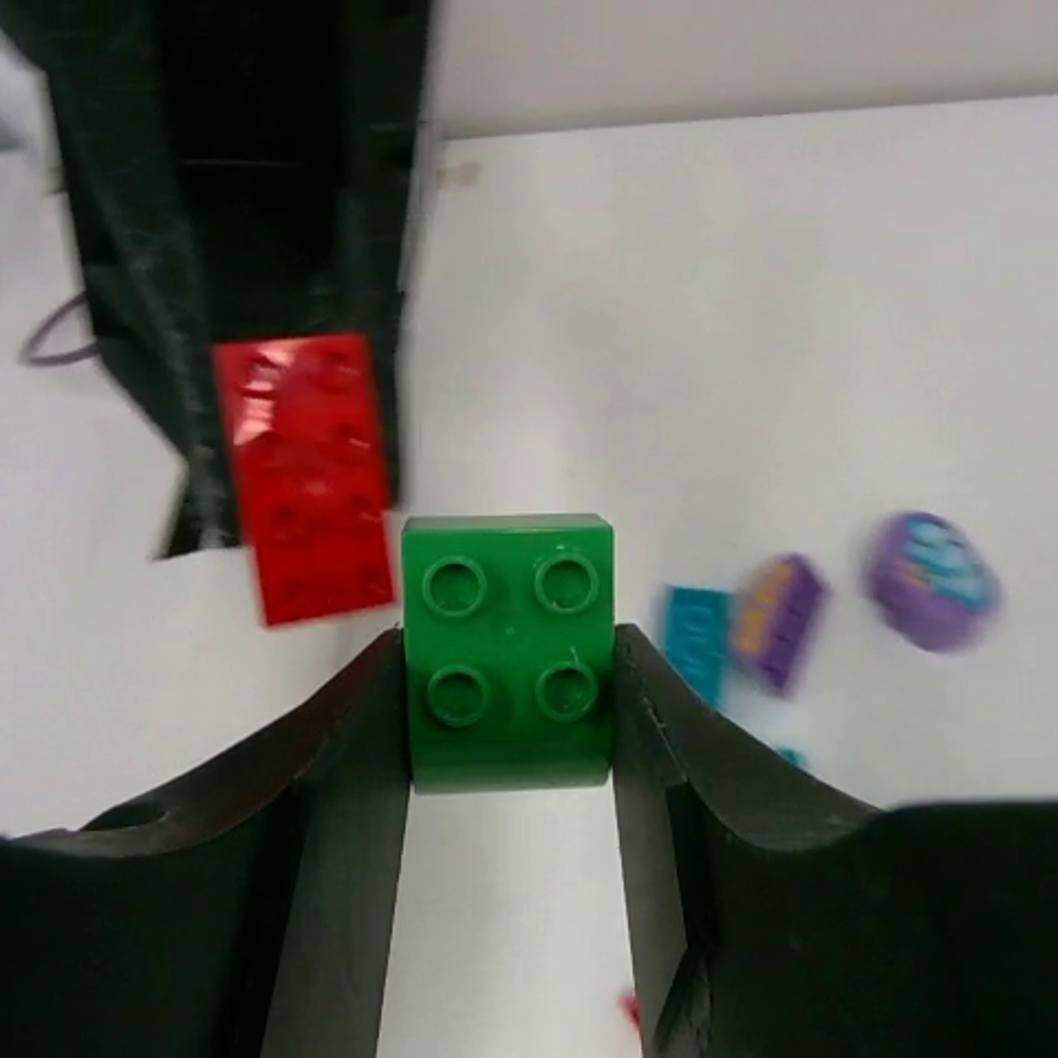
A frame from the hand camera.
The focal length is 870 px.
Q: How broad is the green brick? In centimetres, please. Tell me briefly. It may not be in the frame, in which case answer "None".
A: 3.1 centimeters, roughly.
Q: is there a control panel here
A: No.
